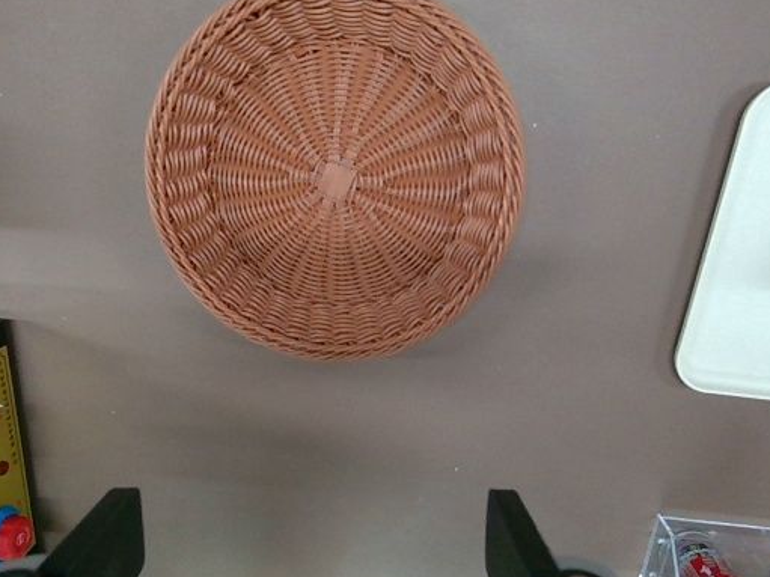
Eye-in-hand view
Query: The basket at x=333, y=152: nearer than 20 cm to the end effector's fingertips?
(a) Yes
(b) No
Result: (b) No
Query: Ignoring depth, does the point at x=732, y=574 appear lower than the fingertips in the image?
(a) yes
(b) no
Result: (a) yes
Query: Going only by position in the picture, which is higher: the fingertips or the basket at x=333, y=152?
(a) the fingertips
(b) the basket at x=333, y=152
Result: (b) the basket at x=333, y=152
